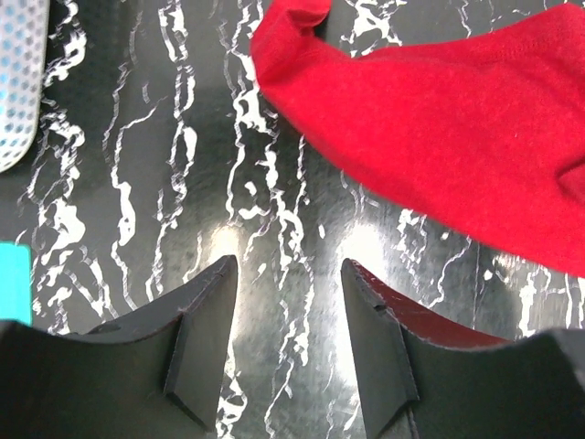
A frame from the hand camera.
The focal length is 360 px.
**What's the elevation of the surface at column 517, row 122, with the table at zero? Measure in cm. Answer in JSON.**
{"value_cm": 2.6}

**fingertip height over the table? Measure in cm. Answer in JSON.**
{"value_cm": 15.1}

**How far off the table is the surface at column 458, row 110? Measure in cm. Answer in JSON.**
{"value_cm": 2.9}

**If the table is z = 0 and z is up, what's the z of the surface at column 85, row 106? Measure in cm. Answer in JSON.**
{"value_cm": 0.0}

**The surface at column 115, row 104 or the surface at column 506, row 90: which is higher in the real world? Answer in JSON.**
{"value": "surface at column 506, row 90"}

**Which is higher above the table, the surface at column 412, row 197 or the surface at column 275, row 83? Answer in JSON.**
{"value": "surface at column 275, row 83"}

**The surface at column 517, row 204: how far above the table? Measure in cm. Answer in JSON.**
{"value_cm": 1.5}

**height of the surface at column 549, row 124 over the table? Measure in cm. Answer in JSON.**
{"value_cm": 2.4}

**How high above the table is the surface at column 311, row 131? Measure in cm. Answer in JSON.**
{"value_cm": 2.8}

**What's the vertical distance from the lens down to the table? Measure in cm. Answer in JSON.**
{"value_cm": 29.9}

